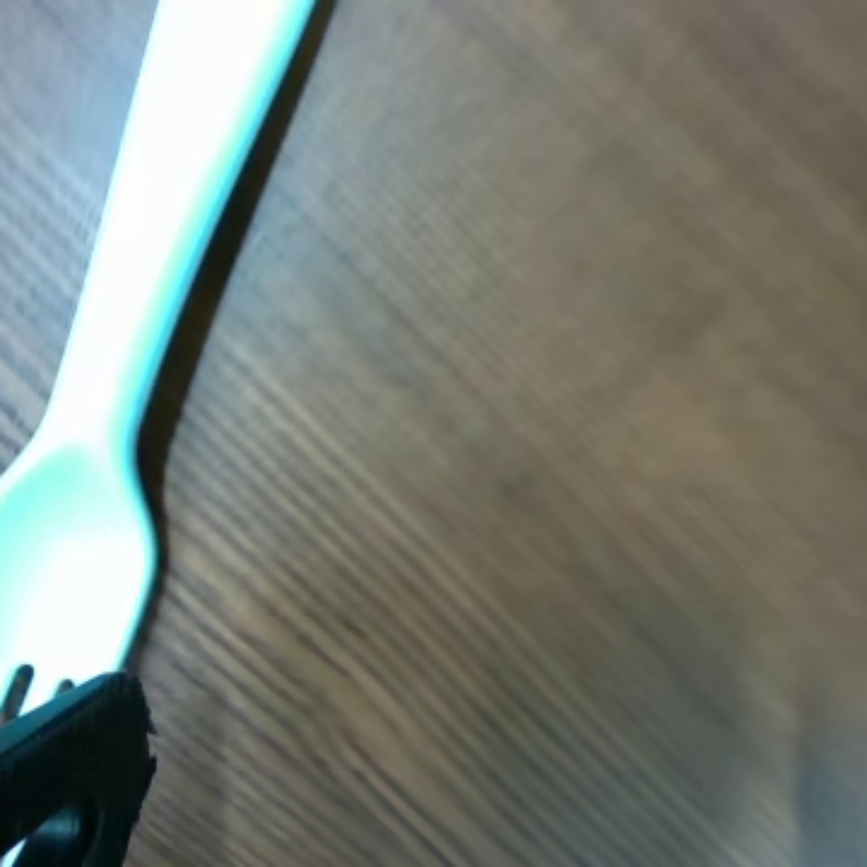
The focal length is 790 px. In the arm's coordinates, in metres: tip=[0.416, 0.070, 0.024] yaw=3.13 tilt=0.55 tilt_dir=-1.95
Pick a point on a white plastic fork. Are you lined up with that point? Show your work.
White plastic fork: at (56, 557)
Going straight down, the gripper lands at: (475, 651)
Gap right in the picture ≈ -0.063 m
Gap up in the picture ≈ 0.016 m
Picture right, in the arm's axes = (cos(yaw), sin(yaw)) = (cos(3.13), sin(3.13)) = (-1.000, 0.012)
Picture up, in the arm's axes = (-sin(yaw), cos(yaw)) = (-0.012, -1.000)
Move = gap right × picture right + gap up × picture up = -0.063 × (-1.000, 0.012) + 0.016 × (-0.012, -1.000) = (0.063, -0.017) m
Target = tip + move = (0.416, 0.070) + (0.063, -0.017) = (0.479, 0.053) m
Length of the move = √(0.063² + (-0.017)²) = 0.065 m
Lined up (within 0.02 m)? 0.065 ≥ 0.02, so no
